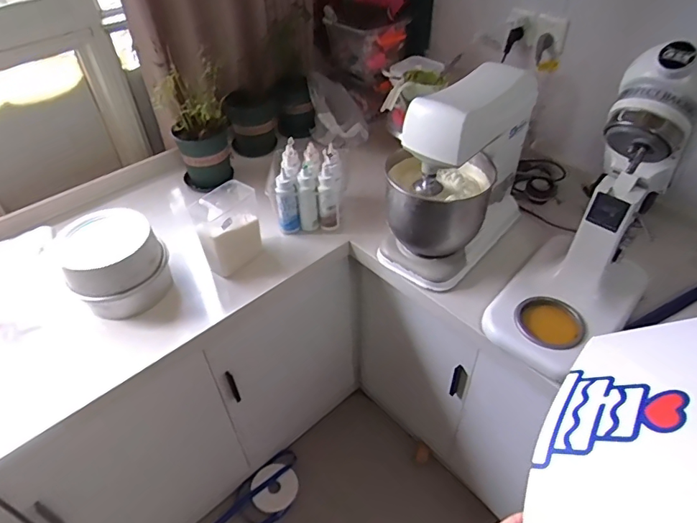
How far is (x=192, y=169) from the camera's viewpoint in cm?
135.9

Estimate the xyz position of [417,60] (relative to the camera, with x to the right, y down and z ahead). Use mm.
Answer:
(194, -562, 1341)

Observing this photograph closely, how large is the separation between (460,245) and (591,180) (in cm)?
49.8

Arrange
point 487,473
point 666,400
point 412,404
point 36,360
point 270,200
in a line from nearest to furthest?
point 666,400, point 36,360, point 270,200, point 487,473, point 412,404

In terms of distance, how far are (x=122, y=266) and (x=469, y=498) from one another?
121.2 centimetres

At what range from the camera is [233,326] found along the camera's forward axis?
1.441 meters

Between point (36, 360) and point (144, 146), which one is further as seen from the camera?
point (144, 146)

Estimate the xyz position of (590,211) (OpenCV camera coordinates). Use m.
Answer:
(0.461, -0.095, 0.913)

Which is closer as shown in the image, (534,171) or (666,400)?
(666,400)

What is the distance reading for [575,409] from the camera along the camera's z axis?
434 millimetres

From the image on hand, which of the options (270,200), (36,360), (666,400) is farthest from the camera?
(270,200)

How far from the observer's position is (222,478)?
149.2 cm

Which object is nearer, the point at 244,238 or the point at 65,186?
the point at 244,238

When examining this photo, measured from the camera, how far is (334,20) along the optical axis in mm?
1514

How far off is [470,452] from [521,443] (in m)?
0.247

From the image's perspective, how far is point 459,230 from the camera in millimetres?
993

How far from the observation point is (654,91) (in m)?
0.717

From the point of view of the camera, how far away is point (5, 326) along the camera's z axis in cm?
98.8

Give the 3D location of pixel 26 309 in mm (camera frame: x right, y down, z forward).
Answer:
(-709, 107, 1055)

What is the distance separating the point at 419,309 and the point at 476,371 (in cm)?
19.4

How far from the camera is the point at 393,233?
3.514ft

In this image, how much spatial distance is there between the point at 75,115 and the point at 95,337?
0.755 meters

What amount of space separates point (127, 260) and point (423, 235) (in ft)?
1.994
